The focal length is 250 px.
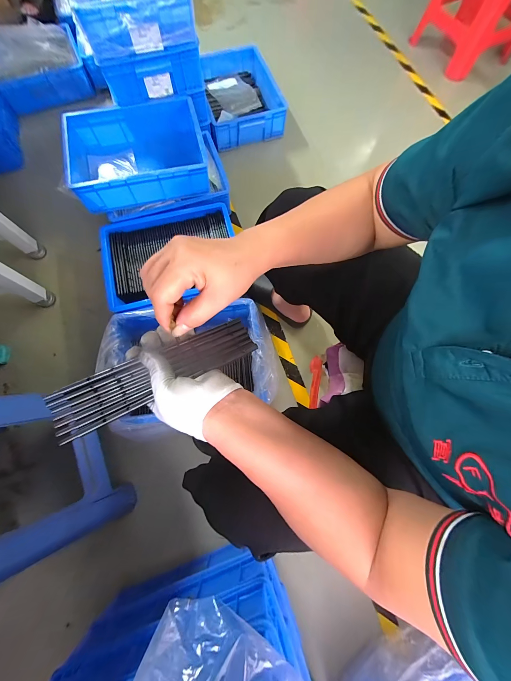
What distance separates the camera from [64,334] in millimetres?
802

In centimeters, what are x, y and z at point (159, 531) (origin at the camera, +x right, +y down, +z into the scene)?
(-26.3, 52.4, 68.9)

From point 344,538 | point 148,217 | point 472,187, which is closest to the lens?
point 472,187

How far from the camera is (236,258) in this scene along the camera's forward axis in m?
0.230

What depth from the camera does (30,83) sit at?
108.6cm

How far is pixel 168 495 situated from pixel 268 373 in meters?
0.482

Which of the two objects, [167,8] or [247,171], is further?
[247,171]

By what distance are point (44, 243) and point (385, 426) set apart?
3.792 feet

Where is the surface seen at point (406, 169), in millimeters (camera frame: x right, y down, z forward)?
(152, -172, 253)

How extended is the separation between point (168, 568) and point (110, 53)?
56.81 inches

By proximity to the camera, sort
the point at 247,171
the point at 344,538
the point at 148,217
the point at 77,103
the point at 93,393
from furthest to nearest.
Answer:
the point at 77,103, the point at 247,171, the point at 148,217, the point at 93,393, the point at 344,538

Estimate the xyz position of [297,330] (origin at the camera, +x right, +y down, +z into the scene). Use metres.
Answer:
(0.140, -0.033, 0.835)

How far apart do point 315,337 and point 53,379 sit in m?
0.810

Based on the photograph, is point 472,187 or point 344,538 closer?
point 472,187

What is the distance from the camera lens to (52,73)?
110.3 centimetres

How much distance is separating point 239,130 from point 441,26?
1.161 meters

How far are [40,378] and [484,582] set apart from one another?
0.978 meters

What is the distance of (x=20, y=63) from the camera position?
106.5cm

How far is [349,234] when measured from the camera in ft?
1.034

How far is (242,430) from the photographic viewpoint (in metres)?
0.235

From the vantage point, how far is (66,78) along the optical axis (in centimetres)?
112.7
